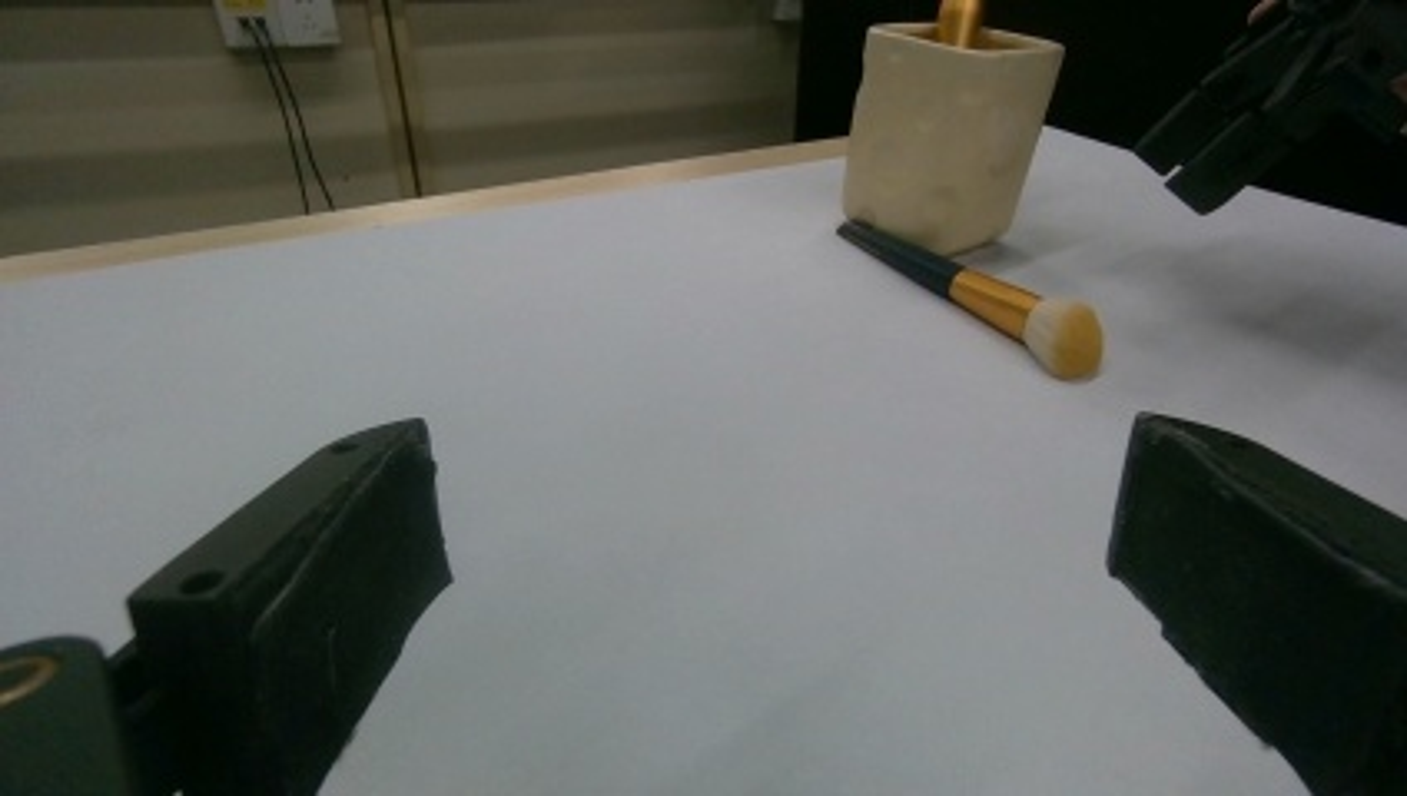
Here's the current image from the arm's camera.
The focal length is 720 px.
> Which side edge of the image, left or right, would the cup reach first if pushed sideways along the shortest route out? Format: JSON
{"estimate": "right"}
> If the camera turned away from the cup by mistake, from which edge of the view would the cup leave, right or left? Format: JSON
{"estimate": "right"}
